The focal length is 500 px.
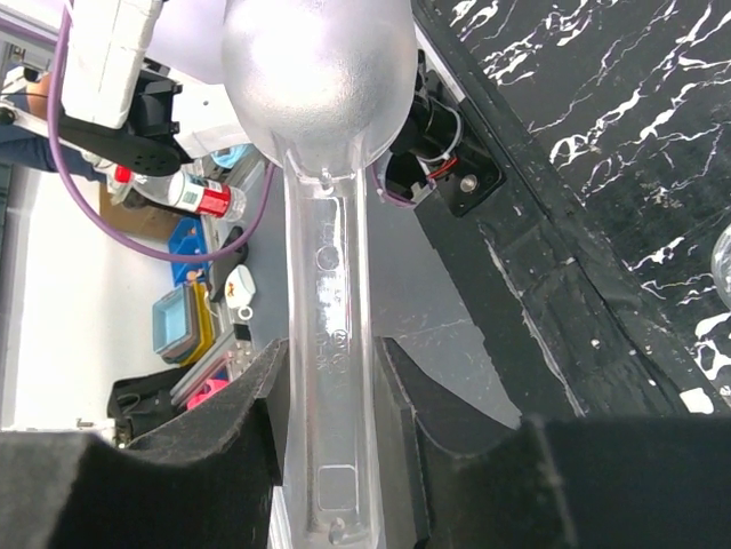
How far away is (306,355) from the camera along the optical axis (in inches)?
5.32

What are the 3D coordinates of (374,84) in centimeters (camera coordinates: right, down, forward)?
(0.2, -5.2, 13.5)

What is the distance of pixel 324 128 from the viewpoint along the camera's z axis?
13.5 cm

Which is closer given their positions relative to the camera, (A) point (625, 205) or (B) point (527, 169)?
(A) point (625, 205)

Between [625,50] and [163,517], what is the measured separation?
533 millimetres

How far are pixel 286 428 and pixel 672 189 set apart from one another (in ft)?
1.34

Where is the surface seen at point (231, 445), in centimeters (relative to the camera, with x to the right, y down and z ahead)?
(-1.9, 2.4, 6.9)

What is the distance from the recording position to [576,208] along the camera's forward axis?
0.47m

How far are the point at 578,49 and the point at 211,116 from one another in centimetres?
36.7

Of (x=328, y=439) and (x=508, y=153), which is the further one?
(x=508, y=153)

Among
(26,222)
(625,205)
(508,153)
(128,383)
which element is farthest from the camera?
(26,222)

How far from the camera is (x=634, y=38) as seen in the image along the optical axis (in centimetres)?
45.3

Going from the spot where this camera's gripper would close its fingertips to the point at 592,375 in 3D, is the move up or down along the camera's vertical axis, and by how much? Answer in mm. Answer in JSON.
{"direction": "down", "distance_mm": 66}

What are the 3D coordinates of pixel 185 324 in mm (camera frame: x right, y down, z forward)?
(-794, 219, 2140)

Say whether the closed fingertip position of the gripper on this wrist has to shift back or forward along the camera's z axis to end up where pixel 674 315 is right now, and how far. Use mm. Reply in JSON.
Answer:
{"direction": "forward", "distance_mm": 245}

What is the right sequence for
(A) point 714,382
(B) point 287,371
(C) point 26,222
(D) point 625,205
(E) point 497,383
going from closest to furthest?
1. (B) point 287,371
2. (A) point 714,382
3. (D) point 625,205
4. (E) point 497,383
5. (C) point 26,222

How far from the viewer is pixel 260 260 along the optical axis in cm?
85.2

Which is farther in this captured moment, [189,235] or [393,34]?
[189,235]

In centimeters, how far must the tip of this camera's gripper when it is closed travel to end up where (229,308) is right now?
76.6

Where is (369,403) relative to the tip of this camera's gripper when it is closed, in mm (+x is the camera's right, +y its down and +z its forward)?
(11, 14, -15)

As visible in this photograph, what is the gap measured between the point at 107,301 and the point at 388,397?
251.1cm

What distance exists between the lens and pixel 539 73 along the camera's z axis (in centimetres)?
51.8

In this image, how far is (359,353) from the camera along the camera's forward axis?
0.14 metres

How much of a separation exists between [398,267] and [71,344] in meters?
2.00

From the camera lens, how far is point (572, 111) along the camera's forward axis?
48.4 cm

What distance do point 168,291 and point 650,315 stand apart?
2459mm

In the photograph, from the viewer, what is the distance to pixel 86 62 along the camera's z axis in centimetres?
39.1
